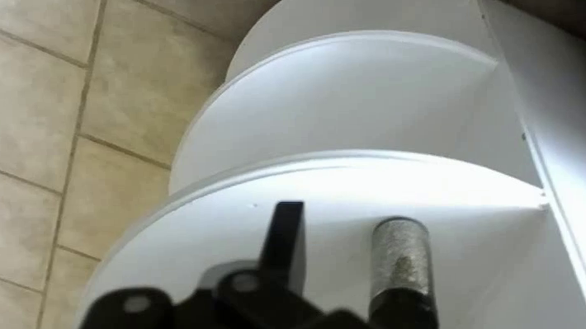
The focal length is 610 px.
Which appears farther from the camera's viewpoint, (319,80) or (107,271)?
(319,80)

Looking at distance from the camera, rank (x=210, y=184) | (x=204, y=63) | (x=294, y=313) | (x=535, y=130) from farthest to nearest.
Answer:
(x=204, y=63) → (x=535, y=130) → (x=210, y=184) → (x=294, y=313)

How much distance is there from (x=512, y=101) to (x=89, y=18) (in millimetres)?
806

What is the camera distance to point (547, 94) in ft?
2.082

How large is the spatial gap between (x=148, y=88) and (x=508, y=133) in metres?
0.781

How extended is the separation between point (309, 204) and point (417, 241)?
0.082 m

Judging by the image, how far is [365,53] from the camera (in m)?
0.667

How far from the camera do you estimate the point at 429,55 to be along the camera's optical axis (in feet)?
2.155

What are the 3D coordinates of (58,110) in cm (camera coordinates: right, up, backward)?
(-45.0, 10.4, -122.5)

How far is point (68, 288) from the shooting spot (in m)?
1.487

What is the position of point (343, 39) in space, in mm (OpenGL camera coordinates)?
(57, 137, -663)

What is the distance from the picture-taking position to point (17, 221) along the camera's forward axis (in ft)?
4.580

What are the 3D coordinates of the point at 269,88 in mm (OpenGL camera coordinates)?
(-26, 89, -711)

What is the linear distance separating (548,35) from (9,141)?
104.4 centimetres

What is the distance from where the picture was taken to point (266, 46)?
0.855m

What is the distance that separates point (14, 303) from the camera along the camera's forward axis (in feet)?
5.067

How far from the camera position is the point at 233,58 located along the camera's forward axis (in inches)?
40.89

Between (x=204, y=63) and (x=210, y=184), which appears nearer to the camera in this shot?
(x=210, y=184)

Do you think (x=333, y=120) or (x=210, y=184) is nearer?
(x=210, y=184)

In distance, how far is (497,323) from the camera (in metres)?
0.438

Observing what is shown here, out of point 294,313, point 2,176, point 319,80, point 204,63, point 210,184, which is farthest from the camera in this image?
point 2,176

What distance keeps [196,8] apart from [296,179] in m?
0.712

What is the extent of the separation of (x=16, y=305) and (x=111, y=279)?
1184 mm
